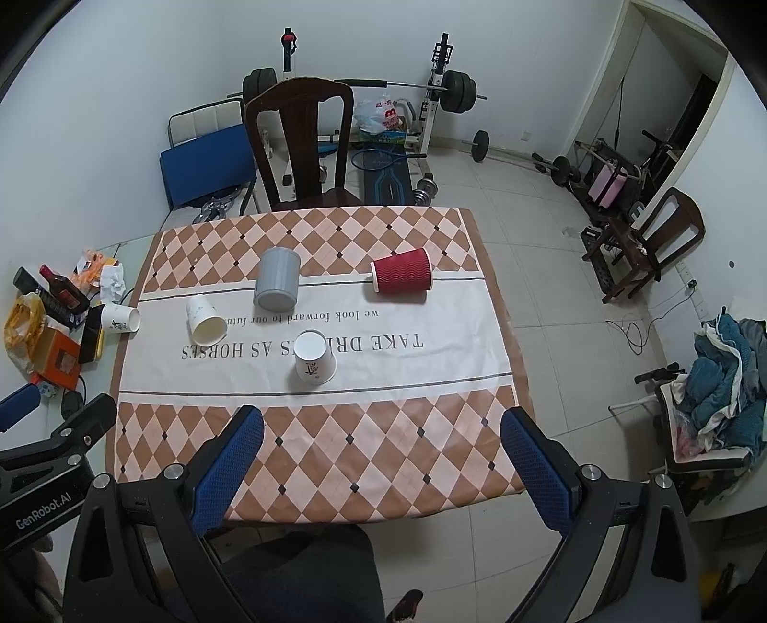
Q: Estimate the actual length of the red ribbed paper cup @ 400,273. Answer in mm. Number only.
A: 115
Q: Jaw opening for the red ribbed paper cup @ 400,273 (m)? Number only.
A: 0.076
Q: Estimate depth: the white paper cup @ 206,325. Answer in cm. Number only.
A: 49.8
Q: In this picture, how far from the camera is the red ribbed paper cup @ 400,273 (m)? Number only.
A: 0.561
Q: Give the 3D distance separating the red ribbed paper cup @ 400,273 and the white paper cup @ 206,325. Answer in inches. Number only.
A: 15.4
